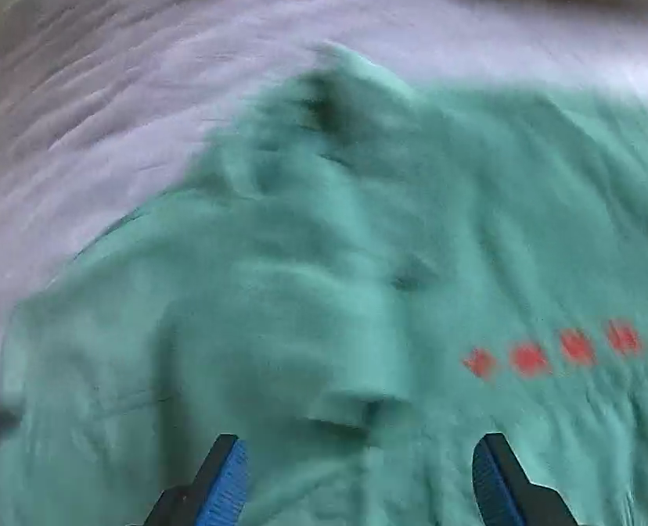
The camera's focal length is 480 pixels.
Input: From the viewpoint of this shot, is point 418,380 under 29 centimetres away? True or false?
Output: True.
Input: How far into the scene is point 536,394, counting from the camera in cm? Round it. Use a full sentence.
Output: The picture puts point 536,394 at a depth of 17 centimetres.
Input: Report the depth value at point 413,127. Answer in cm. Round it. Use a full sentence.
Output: From where the picture was taken, point 413,127 is about 26 centimetres away.
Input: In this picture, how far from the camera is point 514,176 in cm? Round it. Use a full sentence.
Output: Along the camera's viewing axis, point 514,176 is 22 centimetres out.
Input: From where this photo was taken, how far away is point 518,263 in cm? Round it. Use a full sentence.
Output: The scene depth at point 518,263 is 20 centimetres.
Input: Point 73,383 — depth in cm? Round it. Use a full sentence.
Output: Looking through the camera, point 73,383 is about 27 centimetres away.
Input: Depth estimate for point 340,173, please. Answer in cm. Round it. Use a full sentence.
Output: The camera sees point 340,173 at a depth of 27 centimetres.
